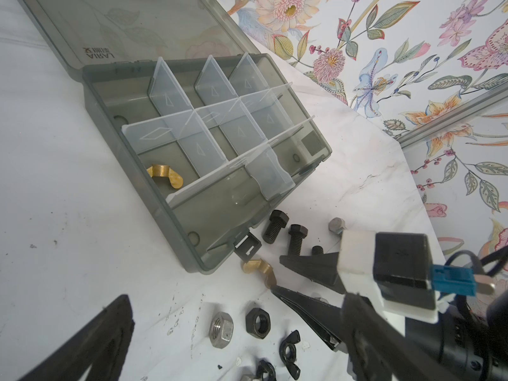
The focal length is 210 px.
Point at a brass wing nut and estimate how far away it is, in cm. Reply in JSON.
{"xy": [159, 171], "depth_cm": 21.8}
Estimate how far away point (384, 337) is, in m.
0.069
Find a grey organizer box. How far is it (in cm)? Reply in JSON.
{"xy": [206, 139], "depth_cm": 22.2}
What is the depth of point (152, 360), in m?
0.174
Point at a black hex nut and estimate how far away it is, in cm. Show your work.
Position in the image: (256, 319)
Opposite edges: (246, 315), (269, 330)
Apparent size = √((269 - 246)² + (330 - 315)²) = 27 px
True size ≈ 2.8 cm
Depth = focal length × true size / apparent size = 210 × 2.8 / 27 = 21.8 cm
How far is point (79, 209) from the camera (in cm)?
18.5
